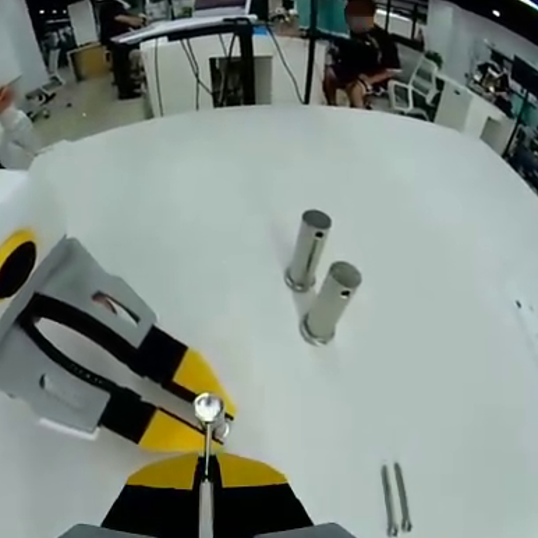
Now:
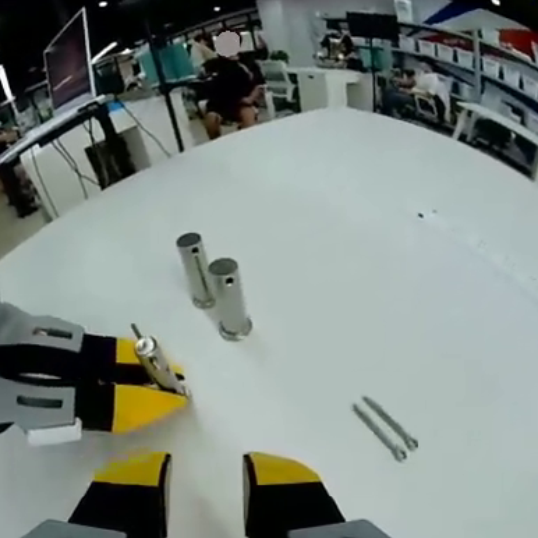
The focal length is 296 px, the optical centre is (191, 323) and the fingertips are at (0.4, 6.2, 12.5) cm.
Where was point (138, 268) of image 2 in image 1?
[239, 211]
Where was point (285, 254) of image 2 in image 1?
[390, 271]
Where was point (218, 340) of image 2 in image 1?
[295, 335]
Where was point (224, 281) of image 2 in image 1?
[340, 290]
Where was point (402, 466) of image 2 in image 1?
out of view
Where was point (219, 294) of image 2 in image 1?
[323, 293]
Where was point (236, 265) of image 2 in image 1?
[359, 278]
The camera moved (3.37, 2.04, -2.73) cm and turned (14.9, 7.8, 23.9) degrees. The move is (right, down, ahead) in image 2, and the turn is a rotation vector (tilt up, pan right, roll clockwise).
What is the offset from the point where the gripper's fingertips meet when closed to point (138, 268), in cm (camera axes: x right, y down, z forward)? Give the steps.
Same point in image 1: (239, 211)
Lens distortion: small
Without the rotation = (239, 211) rotated by (-14.9, -7.8, -23.9) degrees = (167, 290)
Parallax in x = 167 - 138 = 29 px
Pixels from centre = 167 - 191 = -24 px
Depth = (focal length · move right - pixels from centre · move ahead) / parallax = (296 · 3.37 - (-24) · (-2.73)) / 29 = (997.52 - 65.52) / 29 = 932 / 29 = 32.1 cm
Right of the camera ≈ -5.9 cm
Down from the camera ≈ -6.2 cm
Offset = (right, down, depth) - fingertips = (-5.9, -6.2, 32.1) - (0.4, 6.2, 12.5) = (-6.3, -12.4, 19.6) cm
Between the fingers? no
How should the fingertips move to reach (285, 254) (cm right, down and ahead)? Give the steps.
Same point in image 1: (390, 271)
Lens distortion: too large to triangulate
Depth by eye ≈ 27.9 cm
Right of the camera ≈ 9.3 cm
Down from the camera ≈ -6.9 cm
Offset = (right, down, depth) - fingertips = (9.3, -6.9, 27.9) - (0.4, 6.2, 12.5) = (8.9, -13.1, 15.4) cm
Between the fingers? no
